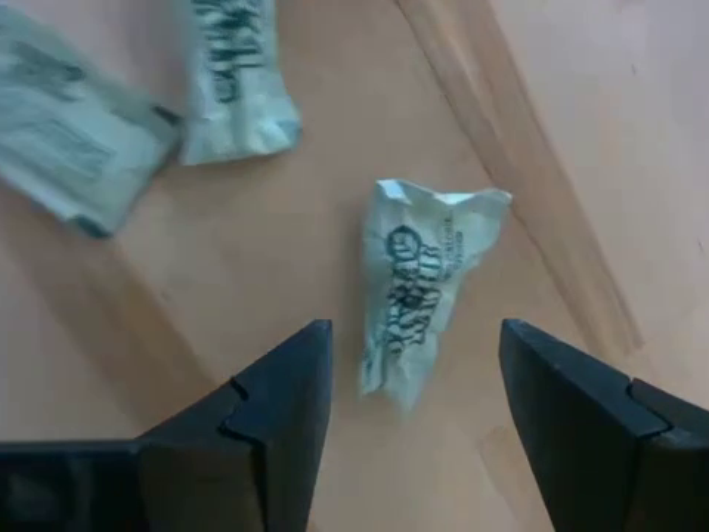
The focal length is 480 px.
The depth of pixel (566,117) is 12 centimetres.
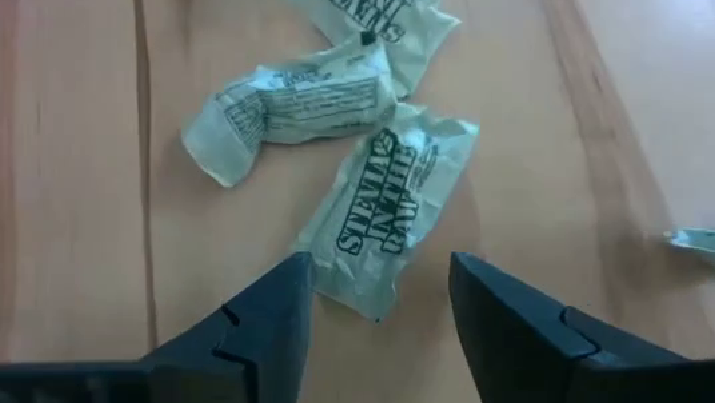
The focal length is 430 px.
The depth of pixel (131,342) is 11 centimetres.
